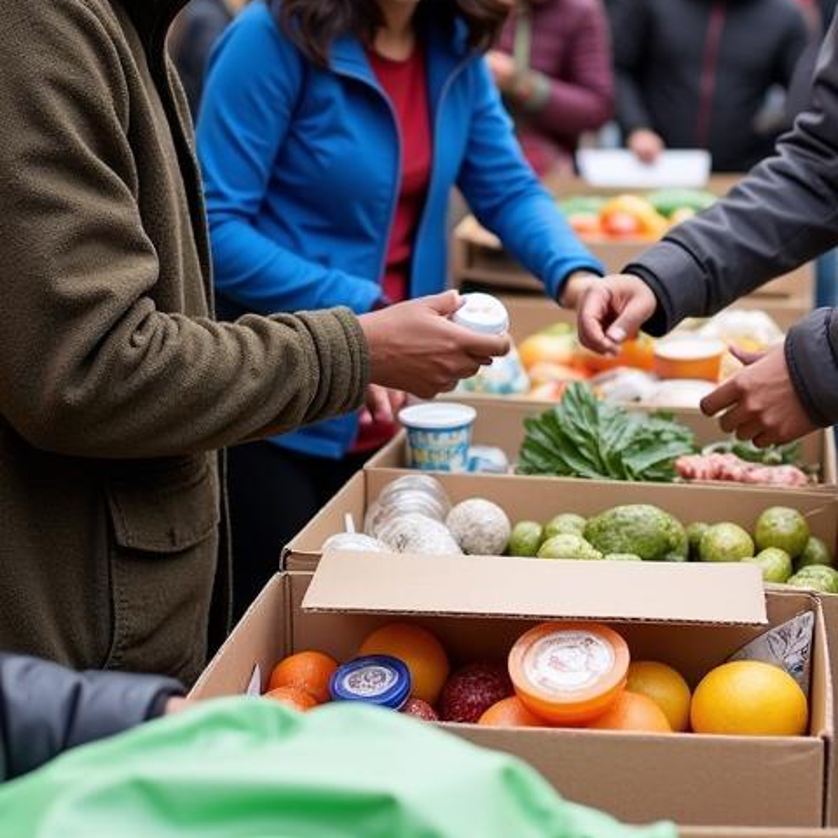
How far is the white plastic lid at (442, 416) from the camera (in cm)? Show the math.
Edges: (399, 413), (476, 413)
Actual span ≈ 14.8 cm
Apparent span = 476 - 399 = 77 px
Focal length ≈ 1750 px
Depth = focal length × actual span / apparent span = 1750 × 14.8 / 77 = 336.4 cm
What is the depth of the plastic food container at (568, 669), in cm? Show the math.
Edges: (507, 665), (630, 665)
Actual span ≈ 17.4 cm
Apparent span = 630 - 507 = 123 px
Depth = focal length × actual span / apparent span = 1750 × 17.4 / 123 = 247.6 cm
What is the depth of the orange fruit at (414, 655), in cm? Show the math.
Edges: (366, 636), (440, 697)
Actual span ≈ 14.5 cm
Apparent span = √((440 - 366)² + (697 - 636)²) = 96 px
Depth = focal length × actual span / apparent span = 1750 × 14.5 / 96 = 264.3 cm
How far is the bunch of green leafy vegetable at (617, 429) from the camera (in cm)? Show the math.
Edges: (523, 426), (695, 440)
Actual span ≈ 35.0 cm
Apparent span = √((695 - 523)² + (440 - 426)²) = 173 px
Depth = focal length × actual span / apparent span = 1750 × 35.0 / 173 = 354.0 cm
